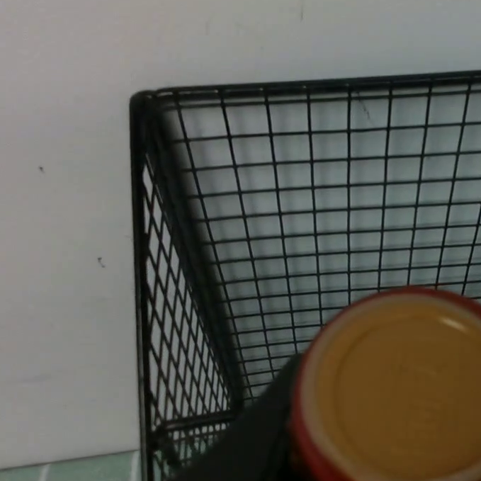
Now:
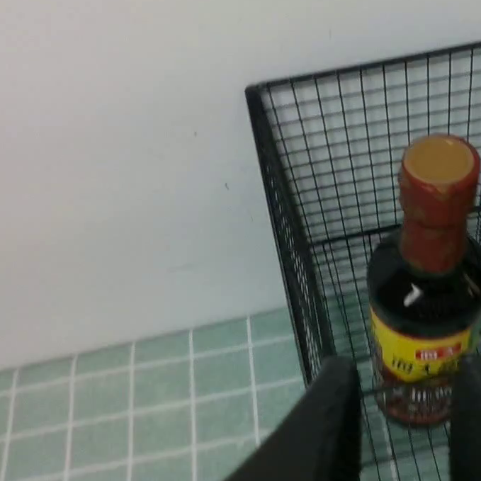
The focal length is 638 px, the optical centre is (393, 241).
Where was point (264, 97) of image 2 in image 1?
[169, 116]
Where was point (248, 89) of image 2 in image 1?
[136, 98]
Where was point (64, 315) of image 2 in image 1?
out of view
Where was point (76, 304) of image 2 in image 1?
out of view
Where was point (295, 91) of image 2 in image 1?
[227, 113]
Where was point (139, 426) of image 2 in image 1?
out of view
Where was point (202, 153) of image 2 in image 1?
[50, 199]
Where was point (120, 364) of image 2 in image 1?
out of view
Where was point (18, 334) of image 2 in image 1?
out of view
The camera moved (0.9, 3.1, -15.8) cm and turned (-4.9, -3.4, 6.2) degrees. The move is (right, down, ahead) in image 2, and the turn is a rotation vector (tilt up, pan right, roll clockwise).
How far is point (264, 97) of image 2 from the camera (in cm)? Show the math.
Match in image 1: (169, 116)
Lens distortion: small
Without the rotation = (169, 116) rotated by (4.9, 3.4, -6.2) degrees = (192, 85)
Disparity in x = 192 − 264 = -72 px
Pixels from centre = 192 − 393 = -201 px
Depth = (focal length × move right − pixels from centre × move ahead) ÷ disparity = (638 × 0.9 − (-201) × (-15.8)) ÷ (-72) = (574.2 − 3175.8) ÷ (-72) = -2601.6 ÷ (-72) = 36.1 cm
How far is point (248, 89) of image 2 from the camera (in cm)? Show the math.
Match in image 1: (136, 98)
Lens distortion: small
Without the rotation = (136, 98) rotated by (4.9, 3.4, -6.2) degrees = (157, 70)
Disparity in x = 157 − 248 = -91 px
Pixels from centre = 157 − 393 = -236 px
Depth = (focal length × move right − pixels from centre × move ahead) ÷ disparity = (638 × 0.9 − (-236) × (-15.8)) ÷ (-91) = (574.2 − 3728.8) ÷ (-91) = -3154.6 ÷ (-91) = 34.7 cm
